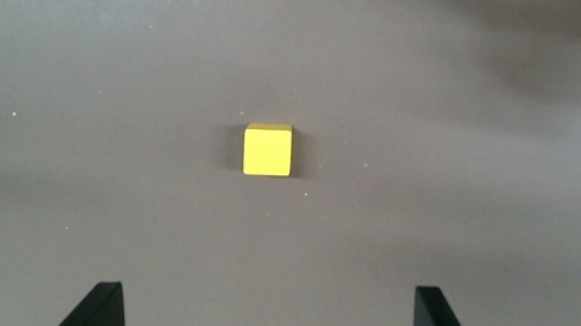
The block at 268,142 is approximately 50 mm in width.
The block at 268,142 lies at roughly 525 mm from the camera.
